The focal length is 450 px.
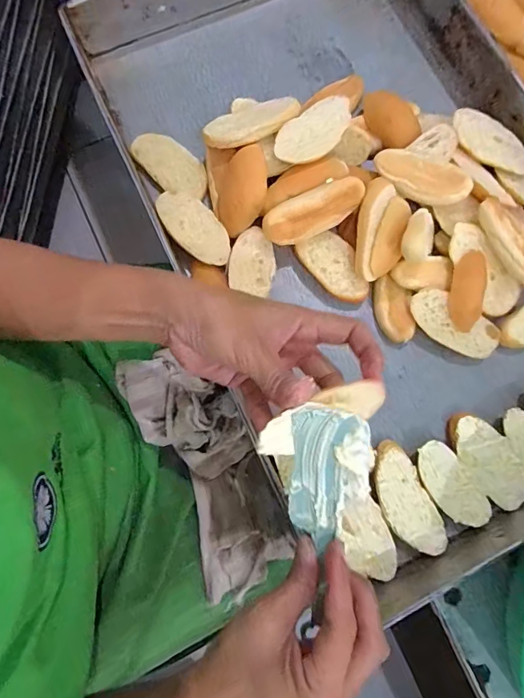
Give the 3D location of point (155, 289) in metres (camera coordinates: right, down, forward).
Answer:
(-0.067, -0.038, 0.280)

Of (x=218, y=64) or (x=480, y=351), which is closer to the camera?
(x=480, y=351)

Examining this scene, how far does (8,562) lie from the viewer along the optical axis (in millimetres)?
204

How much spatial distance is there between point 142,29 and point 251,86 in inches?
5.01

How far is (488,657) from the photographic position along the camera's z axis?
388mm

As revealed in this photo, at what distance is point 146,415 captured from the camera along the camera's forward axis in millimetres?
391

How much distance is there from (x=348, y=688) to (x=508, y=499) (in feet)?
0.76

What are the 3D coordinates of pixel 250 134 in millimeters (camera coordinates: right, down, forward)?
(-11, -199, 402)

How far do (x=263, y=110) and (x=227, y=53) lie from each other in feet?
0.40

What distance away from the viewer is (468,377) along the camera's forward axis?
42.7 centimetres

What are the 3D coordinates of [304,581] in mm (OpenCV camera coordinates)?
(26, 140, 276)

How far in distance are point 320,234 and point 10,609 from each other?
1.163ft

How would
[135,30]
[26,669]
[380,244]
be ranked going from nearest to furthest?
[26,669] < [380,244] < [135,30]

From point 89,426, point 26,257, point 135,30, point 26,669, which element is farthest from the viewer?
point 135,30

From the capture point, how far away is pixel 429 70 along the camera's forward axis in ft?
1.57

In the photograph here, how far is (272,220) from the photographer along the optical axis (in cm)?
39.6

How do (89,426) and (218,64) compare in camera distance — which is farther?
(218,64)

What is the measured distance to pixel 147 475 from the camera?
1.301 ft

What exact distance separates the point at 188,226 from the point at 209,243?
2.5 centimetres

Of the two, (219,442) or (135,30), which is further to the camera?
(135,30)

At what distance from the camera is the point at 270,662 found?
249 millimetres

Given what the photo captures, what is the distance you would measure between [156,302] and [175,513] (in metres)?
0.22

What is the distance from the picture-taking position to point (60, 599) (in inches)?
10.36
